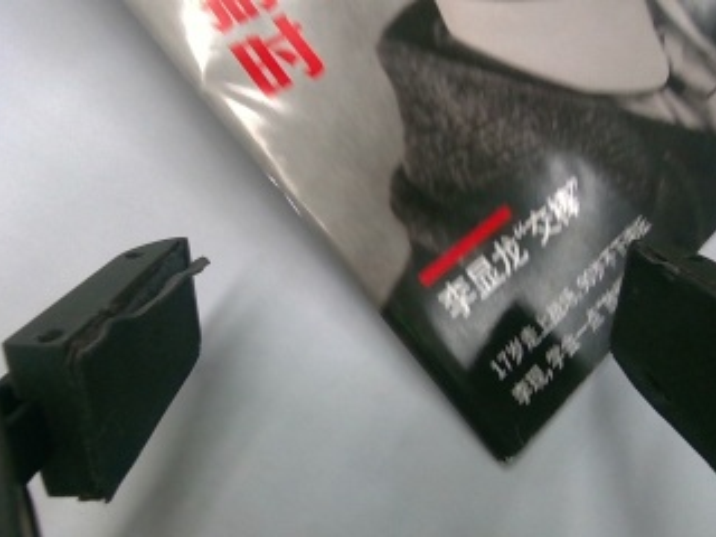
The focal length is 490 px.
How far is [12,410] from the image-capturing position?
6.2cm

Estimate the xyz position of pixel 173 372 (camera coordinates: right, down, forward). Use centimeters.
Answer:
(-3.2, 1.8, 8.5)

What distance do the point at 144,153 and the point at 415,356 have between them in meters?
0.088

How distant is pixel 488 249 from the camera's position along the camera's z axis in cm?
10.6

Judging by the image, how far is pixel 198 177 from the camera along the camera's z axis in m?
0.129

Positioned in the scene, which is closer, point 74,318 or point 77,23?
point 74,318

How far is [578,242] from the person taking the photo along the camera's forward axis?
0.113 metres

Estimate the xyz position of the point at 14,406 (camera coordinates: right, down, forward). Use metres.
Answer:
(-0.043, 0.017, 0.062)

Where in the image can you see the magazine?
(484, 370)

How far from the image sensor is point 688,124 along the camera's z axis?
128 mm

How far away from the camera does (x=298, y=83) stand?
0.380 ft

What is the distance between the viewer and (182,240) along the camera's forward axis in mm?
93

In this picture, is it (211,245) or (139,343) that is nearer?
(139,343)

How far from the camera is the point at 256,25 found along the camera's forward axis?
0.379 feet

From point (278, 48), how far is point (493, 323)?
0.084 m

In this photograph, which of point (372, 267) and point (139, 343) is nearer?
point (139, 343)

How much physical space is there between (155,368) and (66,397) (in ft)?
0.057
